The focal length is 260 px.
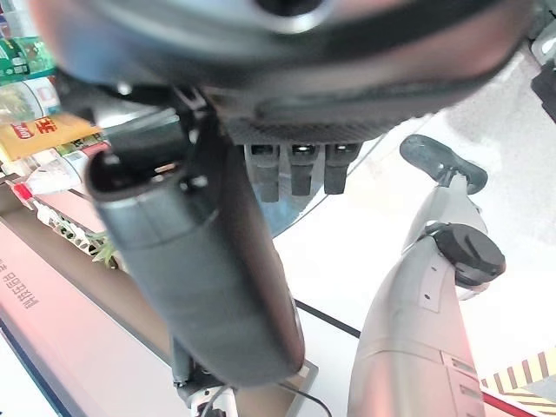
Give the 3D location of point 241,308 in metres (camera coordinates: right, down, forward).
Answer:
(-0.008, 0.021, 0.060)

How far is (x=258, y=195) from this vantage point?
17.4cm

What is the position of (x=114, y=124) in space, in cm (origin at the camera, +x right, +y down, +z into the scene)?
(-3.0, -1.7, 4.8)

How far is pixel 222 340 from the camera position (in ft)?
0.208

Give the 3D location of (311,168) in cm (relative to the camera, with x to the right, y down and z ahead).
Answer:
(2.1, -2.9, 15.6)

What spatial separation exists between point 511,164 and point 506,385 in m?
0.746

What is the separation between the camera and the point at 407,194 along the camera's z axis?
655 millimetres

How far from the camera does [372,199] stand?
0.706 meters

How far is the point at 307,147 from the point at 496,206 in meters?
0.661

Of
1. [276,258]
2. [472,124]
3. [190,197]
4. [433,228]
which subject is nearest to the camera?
[190,197]

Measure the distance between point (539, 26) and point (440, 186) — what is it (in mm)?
269

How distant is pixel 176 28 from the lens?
0.126 feet

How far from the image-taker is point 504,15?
4.1cm

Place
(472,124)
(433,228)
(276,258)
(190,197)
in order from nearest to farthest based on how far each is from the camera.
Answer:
(190,197), (276,258), (433,228), (472,124)

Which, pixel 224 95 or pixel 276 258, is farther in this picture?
pixel 276 258

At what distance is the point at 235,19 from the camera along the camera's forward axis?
0.038m

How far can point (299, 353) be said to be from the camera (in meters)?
0.082

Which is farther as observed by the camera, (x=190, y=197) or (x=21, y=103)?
(x=21, y=103)

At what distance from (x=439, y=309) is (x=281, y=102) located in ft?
0.900

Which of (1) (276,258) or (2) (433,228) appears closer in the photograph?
(1) (276,258)

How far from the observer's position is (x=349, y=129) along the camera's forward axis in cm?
7.5

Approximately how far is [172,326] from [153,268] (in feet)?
0.060

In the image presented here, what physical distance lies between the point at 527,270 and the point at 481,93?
1.433ft
